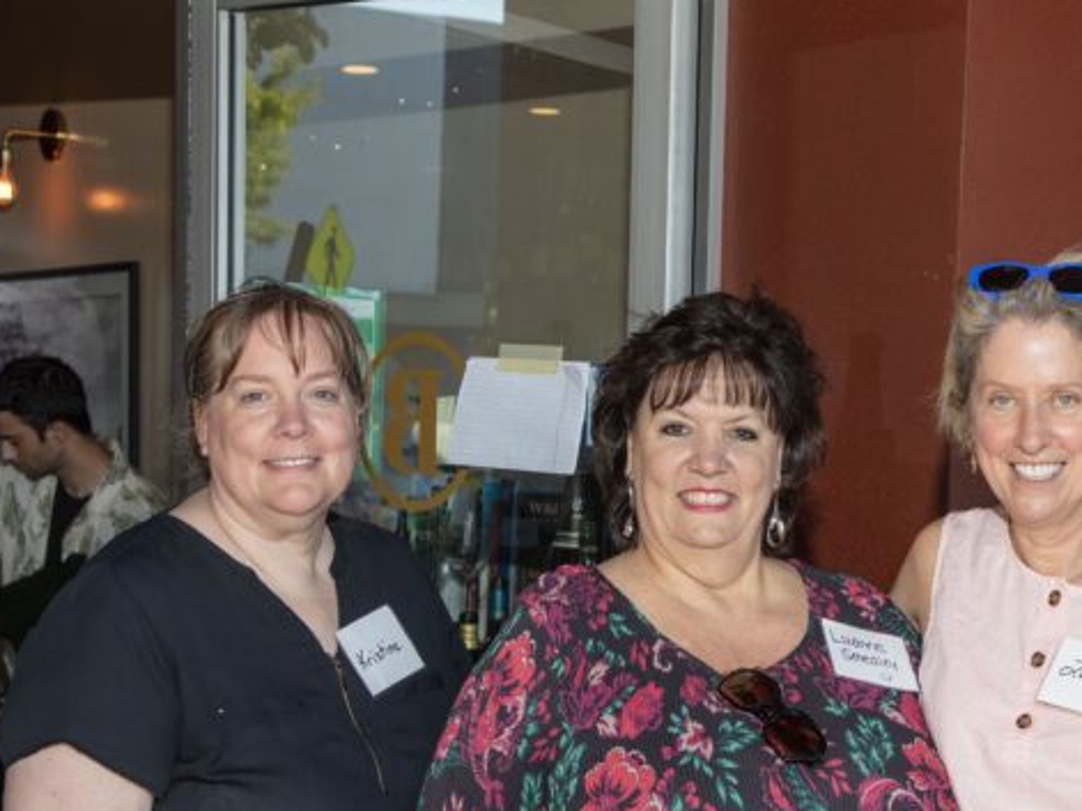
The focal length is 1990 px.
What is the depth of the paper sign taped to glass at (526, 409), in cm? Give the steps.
Endpoints: (451, 417), (587, 416)
Real size: about 22.7 cm
Apparent size = sqrt((587 - 451)^2 + (417 - 416)^2) = 136 px
Depth = focal length * real size / apparent size = 1990 * 22.7 / 136 = 332.2 cm
